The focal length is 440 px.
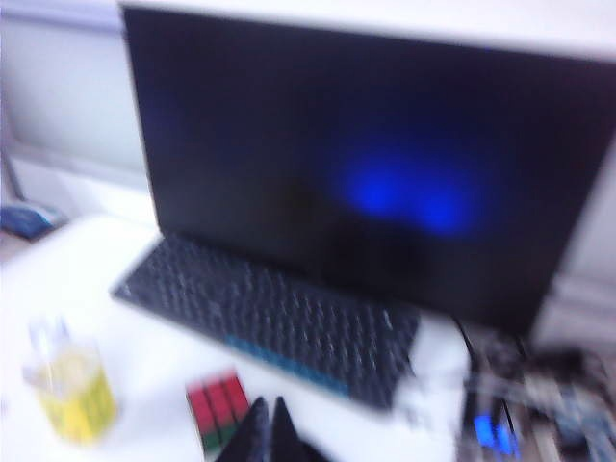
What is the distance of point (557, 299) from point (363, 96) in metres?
0.384

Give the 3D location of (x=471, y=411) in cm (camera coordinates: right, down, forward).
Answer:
(19.6, 22.6, 54.7)

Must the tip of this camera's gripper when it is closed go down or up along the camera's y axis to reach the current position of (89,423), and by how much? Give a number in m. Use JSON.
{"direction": "down", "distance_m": 0.163}

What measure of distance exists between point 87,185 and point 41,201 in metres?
0.173

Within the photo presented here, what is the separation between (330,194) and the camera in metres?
0.522

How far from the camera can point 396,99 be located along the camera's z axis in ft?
1.414

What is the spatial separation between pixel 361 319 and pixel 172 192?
0.326 meters

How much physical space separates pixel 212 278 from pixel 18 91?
53.1 centimetres

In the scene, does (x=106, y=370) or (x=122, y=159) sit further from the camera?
(x=122, y=159)

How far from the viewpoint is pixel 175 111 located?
0.557 metres

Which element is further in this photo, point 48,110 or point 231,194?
point 48,110

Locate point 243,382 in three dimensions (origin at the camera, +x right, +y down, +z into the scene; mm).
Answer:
(-88, 194, 557)

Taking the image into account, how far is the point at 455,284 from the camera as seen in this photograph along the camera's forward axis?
51.5cm

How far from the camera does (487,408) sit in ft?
1.809

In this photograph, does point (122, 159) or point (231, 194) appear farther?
point (122, 159)

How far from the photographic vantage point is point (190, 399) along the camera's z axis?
46.7 centimetres

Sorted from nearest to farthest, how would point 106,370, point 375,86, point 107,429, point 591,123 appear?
point 591,123 → point 375,86 → point 107,429 → point 106,370

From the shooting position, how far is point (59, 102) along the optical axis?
0.778m

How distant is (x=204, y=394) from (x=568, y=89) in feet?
1.492

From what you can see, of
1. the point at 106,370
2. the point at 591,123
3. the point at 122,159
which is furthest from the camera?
the point at 122,159

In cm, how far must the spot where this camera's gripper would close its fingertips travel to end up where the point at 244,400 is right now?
40.3

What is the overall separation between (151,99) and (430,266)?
15.99 inches

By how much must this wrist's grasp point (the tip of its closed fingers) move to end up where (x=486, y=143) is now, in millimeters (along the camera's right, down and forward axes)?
(173, -119, 322)

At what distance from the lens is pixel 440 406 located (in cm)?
53.4

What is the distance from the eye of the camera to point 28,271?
711mm

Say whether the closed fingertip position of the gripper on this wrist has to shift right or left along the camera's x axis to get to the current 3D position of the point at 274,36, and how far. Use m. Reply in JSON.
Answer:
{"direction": "left", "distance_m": 0.031}

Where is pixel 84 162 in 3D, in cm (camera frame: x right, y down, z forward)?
(-43.0, -12.7, 82.6)
